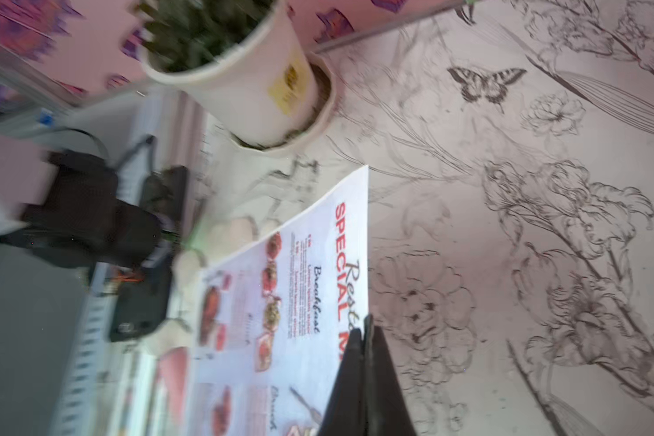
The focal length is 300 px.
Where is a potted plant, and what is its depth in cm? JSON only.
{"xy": [220, 48], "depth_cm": 28.4}
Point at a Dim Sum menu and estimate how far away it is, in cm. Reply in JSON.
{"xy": [284, 296], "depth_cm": 15.1}
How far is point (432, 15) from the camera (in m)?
0.442
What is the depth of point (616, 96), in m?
0.317
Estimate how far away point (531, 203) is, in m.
0.291
